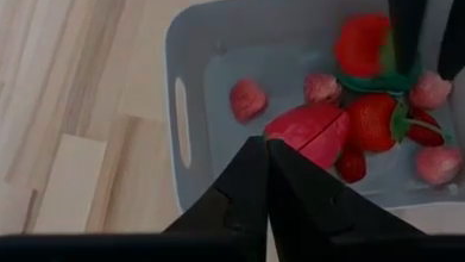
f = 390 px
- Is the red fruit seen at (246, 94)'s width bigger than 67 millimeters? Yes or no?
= no
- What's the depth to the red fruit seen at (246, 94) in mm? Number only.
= 290
